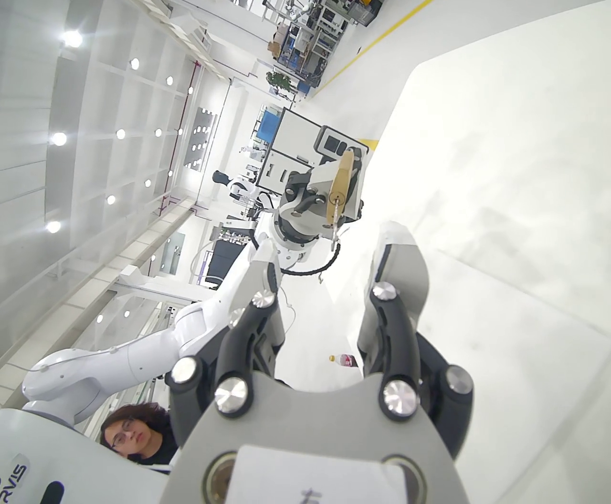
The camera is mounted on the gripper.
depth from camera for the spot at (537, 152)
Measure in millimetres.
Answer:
Roughly 238 mm.
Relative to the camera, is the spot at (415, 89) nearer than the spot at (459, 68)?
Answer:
Nope
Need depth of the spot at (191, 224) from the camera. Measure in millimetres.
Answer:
I'd say 5795 mm.
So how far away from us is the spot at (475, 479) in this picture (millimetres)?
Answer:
I'd say 201 mm.
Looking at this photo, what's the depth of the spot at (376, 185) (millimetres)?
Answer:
Approximately 533 mm.
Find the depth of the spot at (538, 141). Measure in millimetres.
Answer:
It's roughly 239 mm from the lens.
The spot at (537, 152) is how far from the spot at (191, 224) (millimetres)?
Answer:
Approximately 6565 mm.
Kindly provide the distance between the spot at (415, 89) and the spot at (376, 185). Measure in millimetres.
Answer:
Roughly 220 mm in a straight line.
